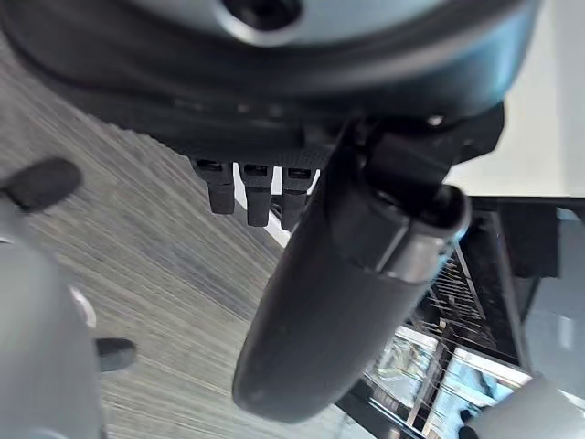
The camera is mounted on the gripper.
the surface at [195, 401] depth (from camera) ... 80 cm.
the surface at [202, 210] depth (from camera) ... 72 cm.
the surface at [66, 368] depth (from camera) ... 10 cm.
the surface at [321, 372] depth (from camera) ... 7 cm.
the surface at [444, 121] depth (from camera) ... 5 cm.
the surface at [72, 351] depth (from camera) ... 11 cm.
camera-to-surface at [71, 34] distance ... 4 cm.
direct distance the surface at [66, 368]–the surface at [71, 34] ... 12 cm.
